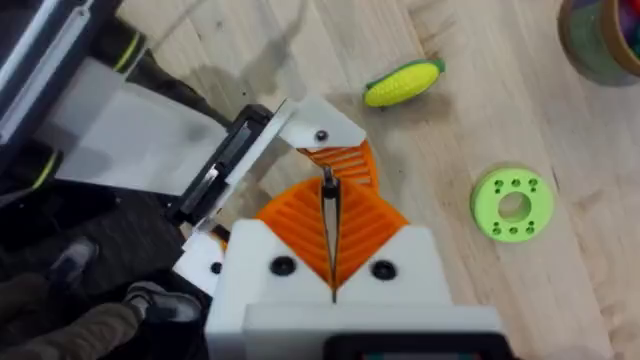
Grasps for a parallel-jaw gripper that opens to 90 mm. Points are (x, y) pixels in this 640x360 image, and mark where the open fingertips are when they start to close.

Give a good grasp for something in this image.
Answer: [[391, 60], [411, 106]]

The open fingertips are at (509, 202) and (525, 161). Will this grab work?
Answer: Yes

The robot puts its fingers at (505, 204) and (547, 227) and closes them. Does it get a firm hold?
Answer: Yes

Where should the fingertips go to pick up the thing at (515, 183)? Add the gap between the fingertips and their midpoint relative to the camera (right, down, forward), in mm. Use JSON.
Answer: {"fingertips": [[509, 201], [534, 164]], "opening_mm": 52, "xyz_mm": [235, 10, 435]}

